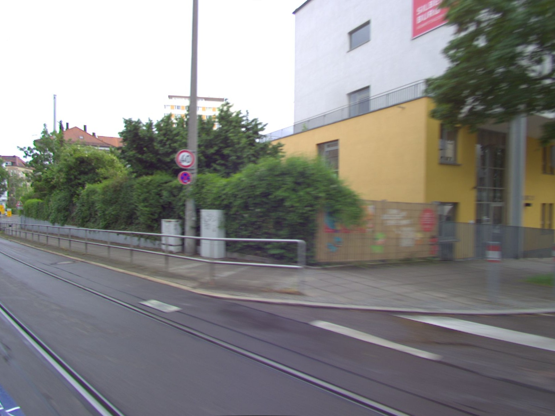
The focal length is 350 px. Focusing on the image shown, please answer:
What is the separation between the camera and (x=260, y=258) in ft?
30.8

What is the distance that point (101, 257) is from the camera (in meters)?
11.0

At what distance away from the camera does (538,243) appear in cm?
1440

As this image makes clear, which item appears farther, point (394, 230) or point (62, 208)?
point (62, 208)

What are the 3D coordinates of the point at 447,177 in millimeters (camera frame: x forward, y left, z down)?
(15066, -7179, -1246)

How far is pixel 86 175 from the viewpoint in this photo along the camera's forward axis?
834 inches

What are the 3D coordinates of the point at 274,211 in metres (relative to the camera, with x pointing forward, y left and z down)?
(9.13, 0.07, 0.09)

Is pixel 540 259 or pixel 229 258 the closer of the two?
pixel 229 258

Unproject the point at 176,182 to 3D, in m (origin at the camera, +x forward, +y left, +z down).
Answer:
(11.62, 3.46, -0.85)

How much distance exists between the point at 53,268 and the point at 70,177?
13754 millimetres

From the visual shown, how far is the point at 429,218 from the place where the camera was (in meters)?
10.6

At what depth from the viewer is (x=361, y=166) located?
1718 centimetres

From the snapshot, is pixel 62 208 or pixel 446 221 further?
pixel 62 208

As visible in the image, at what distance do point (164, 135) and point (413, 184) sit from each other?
10665 mm

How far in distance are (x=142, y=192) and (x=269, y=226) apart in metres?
6.77

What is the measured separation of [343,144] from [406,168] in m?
4.10

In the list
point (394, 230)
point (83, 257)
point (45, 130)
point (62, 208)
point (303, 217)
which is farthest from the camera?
point (45, 130)

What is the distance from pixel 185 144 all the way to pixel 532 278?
1172cm

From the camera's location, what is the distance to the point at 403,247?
394 inches

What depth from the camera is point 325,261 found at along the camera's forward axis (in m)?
8.52

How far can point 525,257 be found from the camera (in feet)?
45.3

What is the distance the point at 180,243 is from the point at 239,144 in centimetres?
389

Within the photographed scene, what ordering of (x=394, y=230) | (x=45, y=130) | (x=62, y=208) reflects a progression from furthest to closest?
1. (x=45, y=130)
2. (x=62, y=208)
3. (x=394, y=230)
